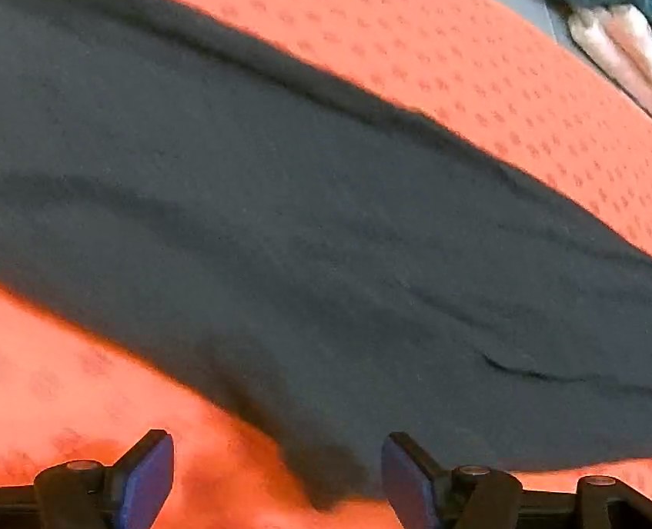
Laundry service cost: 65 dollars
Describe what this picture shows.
A long dark grey piece of fabric lies across a bright orange patterned surface, with two black gripper fingers with bluish-purple pads at the bottom edge and some pale items in the top right corner.

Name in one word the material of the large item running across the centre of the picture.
Fabric

How far does the camera sit from the long dark grey garment at (212, 200)?
Its depth is about 21.7cm.

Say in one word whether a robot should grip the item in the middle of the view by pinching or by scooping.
Pinching

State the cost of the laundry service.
The laundry service costs 65 dollars.

